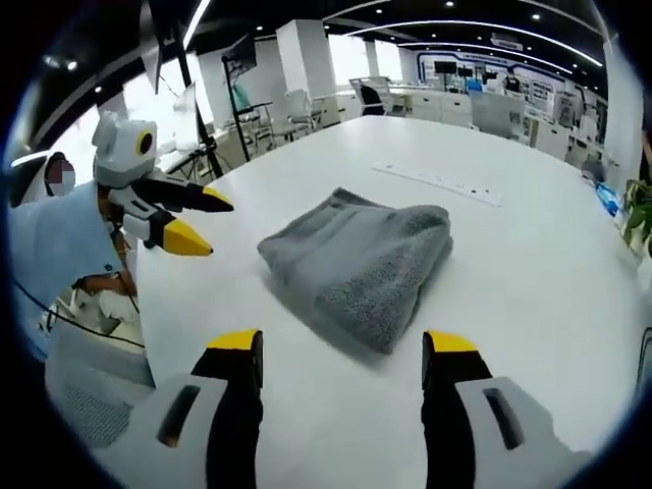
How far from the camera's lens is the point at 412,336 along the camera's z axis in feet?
0.594

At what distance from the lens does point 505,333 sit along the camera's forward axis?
15.2 cm

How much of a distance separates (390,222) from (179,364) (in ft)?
1.018

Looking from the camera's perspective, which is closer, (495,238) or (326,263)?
(326,263)

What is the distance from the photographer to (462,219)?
29.4 centimetres

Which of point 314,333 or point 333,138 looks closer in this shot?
point 314,333

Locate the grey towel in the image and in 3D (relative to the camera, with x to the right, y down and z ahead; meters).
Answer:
(363, 263), at (0.027, 0.025, 0.205)

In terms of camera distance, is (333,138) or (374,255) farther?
(333,138)

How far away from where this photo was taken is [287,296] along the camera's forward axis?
0.240 m

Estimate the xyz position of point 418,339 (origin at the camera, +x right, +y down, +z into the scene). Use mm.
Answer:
(79, 97, 177)

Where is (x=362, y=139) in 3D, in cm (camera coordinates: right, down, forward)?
(9.0, -32.7, 66.2)

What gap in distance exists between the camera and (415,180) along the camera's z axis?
40.2 centimetres

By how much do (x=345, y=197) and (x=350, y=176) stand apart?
0.486 ft

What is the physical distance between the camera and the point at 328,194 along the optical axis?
15.94 inches

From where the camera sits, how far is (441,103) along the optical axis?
1.990m

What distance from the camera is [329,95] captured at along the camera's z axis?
357.3cm

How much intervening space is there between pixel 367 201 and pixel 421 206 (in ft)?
0.327

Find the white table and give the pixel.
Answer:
(530, 265)

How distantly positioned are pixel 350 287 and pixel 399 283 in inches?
1.71
